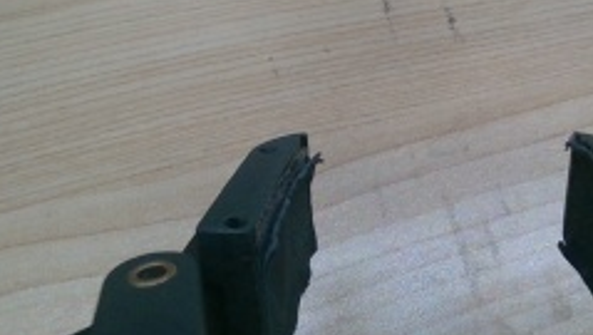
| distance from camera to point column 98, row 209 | 0.170m |
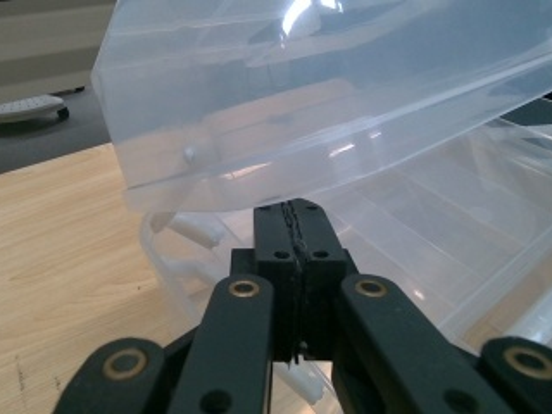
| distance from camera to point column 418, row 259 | 0.307m |
